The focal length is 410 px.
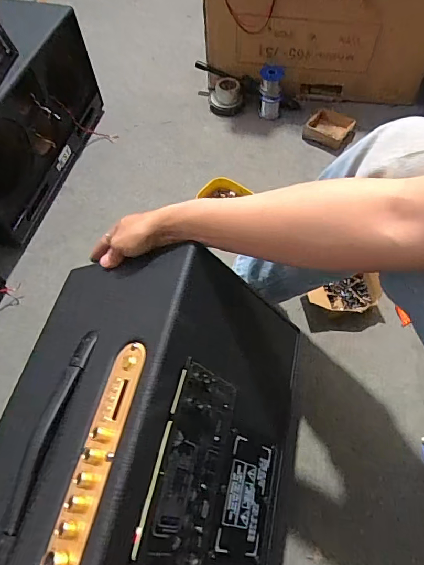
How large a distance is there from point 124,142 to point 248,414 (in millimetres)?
849

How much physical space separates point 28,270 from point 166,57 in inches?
32.35

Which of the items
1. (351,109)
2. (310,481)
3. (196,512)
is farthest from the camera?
(351,109)

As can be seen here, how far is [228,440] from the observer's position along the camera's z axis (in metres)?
0.490

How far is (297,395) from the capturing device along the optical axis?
76.4 centimetres

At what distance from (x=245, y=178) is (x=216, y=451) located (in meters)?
0.742

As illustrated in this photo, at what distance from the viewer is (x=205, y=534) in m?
0.439

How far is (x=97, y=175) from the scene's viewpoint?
1.041 m

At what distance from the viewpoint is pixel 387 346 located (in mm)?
800

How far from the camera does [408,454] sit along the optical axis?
2.349ft

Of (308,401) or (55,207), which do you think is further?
(55,207)

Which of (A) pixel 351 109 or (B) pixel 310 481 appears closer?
(B) pixel 310 481

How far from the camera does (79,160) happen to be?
1062mm

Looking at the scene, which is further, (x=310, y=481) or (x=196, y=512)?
(x=310, y=481)

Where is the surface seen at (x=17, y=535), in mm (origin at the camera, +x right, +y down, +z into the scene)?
(-192, 249, 429)

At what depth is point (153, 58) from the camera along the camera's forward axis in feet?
4.180

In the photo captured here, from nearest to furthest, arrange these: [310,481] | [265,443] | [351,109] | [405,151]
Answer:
[405,151] < [265,443] < [310,481] < [351,109]

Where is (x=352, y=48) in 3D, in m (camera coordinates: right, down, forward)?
(0.376, -0.626, 1.033)

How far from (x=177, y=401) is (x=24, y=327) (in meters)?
0.541

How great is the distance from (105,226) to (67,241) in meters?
0.093

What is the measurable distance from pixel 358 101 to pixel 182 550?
3.931 ft

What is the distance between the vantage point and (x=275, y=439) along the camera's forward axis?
1.843ft

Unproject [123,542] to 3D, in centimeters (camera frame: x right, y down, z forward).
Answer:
(-7.7, 22.7, 37.7)
